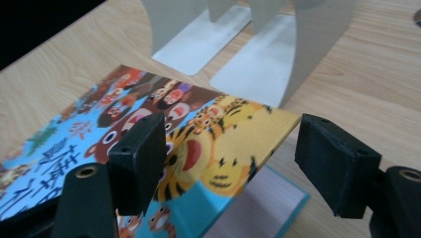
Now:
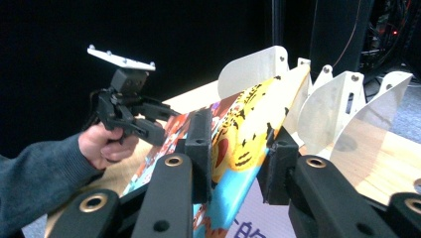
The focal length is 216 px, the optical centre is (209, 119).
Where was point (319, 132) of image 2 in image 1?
out of view
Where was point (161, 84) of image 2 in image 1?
hidden
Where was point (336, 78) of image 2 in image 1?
out of view
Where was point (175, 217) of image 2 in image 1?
on the gripper
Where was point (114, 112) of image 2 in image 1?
out of view
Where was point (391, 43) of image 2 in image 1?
out of view
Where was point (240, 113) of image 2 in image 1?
moved
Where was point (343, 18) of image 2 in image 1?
out of view
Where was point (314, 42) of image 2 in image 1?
out of view
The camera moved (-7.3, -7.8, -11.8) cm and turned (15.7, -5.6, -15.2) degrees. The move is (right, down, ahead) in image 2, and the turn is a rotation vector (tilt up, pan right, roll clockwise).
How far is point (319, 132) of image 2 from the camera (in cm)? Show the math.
In image 1: out of view, so can't triangulate
Estimated depth ≈ 33.4 cm
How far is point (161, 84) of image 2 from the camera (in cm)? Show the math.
In image 1: hidden, so can't triangulate
Estimated depth ≈ 115.2 cm
